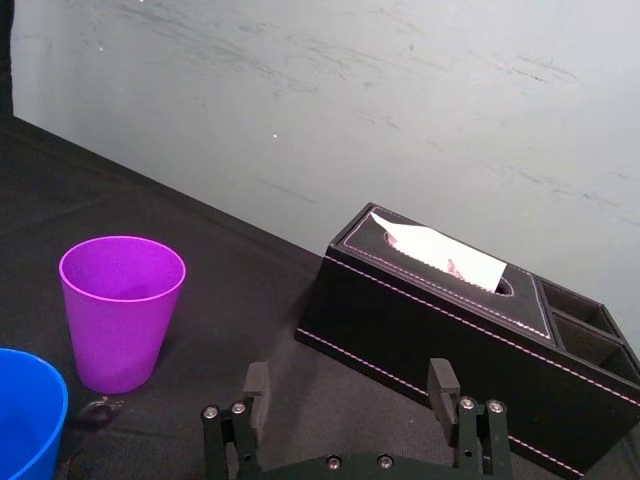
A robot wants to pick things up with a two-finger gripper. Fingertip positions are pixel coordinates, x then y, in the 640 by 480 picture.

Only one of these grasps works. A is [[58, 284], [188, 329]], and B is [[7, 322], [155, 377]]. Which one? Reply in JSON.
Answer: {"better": "A", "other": "slips"}

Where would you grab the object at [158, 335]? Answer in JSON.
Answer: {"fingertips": [[36, 305], [196, 307]]}

